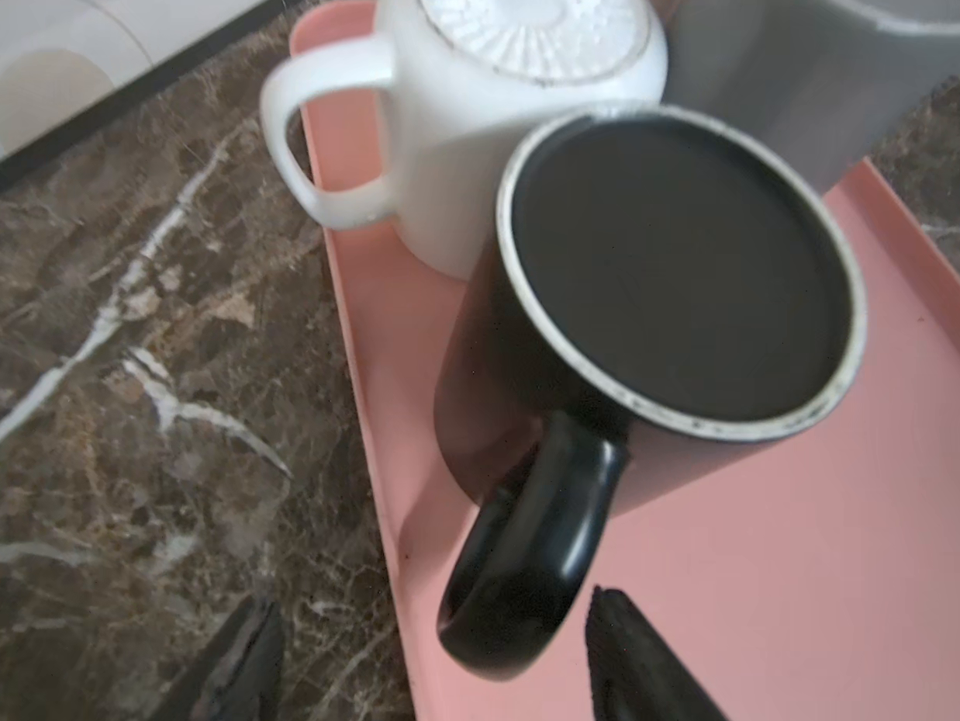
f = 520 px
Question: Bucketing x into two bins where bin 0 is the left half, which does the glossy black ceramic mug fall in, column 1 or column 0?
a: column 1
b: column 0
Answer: a

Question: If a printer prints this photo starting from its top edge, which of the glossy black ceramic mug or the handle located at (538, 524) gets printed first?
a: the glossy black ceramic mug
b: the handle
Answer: a

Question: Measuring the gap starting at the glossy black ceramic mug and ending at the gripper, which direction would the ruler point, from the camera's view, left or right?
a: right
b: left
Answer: b

